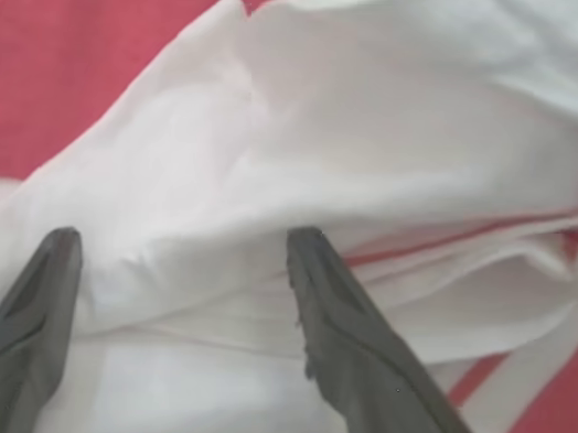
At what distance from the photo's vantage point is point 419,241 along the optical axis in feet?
0.356

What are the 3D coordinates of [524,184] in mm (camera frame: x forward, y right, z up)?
(103, 40, 6)

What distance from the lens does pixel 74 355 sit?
0.096m

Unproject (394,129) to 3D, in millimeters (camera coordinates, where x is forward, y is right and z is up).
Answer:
(101, 18, 16)

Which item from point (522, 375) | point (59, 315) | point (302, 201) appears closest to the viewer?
point (59, 315)

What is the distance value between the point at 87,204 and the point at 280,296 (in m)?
0.043

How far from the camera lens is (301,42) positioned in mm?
99

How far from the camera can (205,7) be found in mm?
131

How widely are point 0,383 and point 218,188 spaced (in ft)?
0.179

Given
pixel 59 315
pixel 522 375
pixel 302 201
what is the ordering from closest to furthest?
pixel 59 315 < pixel 302 201 < pixel 522 375

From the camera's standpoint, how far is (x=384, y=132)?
102mm

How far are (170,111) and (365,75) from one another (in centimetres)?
4.3

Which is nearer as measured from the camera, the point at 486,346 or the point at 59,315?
the point at 59,315

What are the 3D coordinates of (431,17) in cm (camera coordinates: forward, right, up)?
(9.2, 2.3, 3.3)

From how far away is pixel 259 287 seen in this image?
10.9cm

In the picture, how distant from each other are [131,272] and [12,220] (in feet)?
0.083

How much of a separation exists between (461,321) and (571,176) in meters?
0.033

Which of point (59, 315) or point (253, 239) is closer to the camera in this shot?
point (59, 315)

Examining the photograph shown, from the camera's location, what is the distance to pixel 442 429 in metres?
0.070

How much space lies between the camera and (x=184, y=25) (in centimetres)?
12.8

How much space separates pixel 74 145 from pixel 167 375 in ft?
0.167

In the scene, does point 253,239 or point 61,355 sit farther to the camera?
point 253,239

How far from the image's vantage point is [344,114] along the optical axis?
0.102 m
